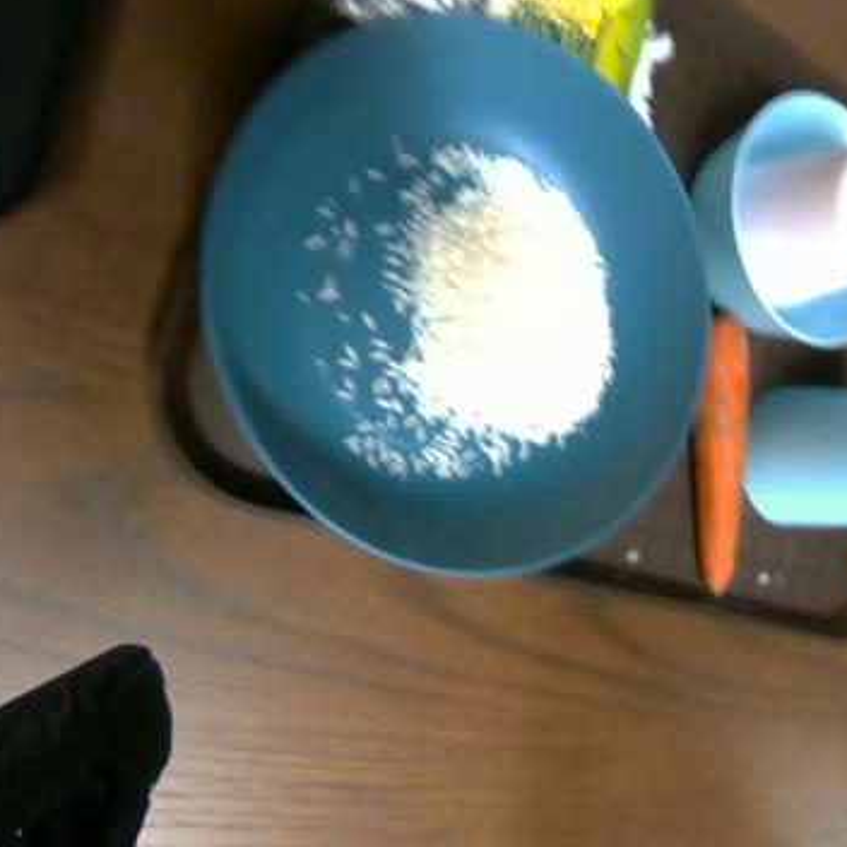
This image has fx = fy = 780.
(1) Left or right: which direction should I push the bowl at (802, 123) to close its gap with the photo's centre line?
Solution: Left.
(2) Would pushing the carrot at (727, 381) toward the gripper mean moving it rightward in the camera's view?
Solution: No.
(3) If the bowl at (802, 123) were pushed a little toward the right edge of the frame, would it get farther from the centre?
Solution: Yes.
(4) Should the operator aim the camera further left or right to frame the carrot in the middle?
Solution: Right.
